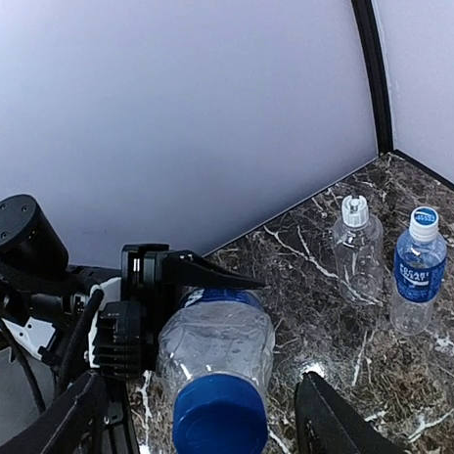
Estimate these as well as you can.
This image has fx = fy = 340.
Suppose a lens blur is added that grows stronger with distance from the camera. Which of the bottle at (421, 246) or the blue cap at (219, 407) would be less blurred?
The blue cap.
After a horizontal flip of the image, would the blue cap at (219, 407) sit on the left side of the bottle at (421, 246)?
No.
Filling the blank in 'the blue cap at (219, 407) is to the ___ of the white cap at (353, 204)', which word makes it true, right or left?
Left.
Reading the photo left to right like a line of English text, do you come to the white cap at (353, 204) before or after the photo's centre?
After.
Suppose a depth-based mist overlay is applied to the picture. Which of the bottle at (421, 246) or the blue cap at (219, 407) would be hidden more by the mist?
The bottle.
